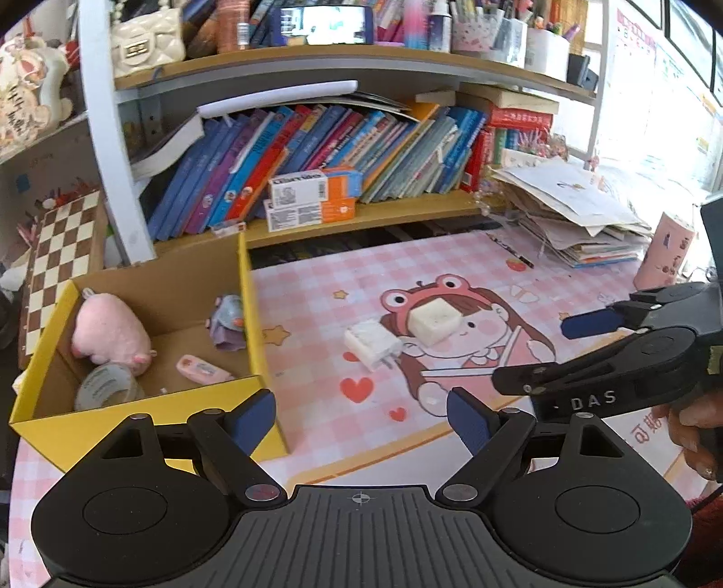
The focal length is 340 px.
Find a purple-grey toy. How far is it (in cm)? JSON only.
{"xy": [228, 321], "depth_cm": 35.1}
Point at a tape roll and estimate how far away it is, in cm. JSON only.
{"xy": [106, 389], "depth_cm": 30.3}
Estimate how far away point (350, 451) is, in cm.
29.0
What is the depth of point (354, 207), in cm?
59.7
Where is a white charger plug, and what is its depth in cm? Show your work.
Location: (373, 343)
Edges: (354, 324), (394, 364)
Size in the image = sqrt((394 - 354)**2 + (364 - 324)**2) = 57 px
Real size ~ 6.3 cm
Depth = focal length * real size / size in the image = 340 * 6.3 / 57 = 37.6 cm
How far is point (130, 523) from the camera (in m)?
0.042
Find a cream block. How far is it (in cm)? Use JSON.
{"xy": [435, 322], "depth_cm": 38.2}
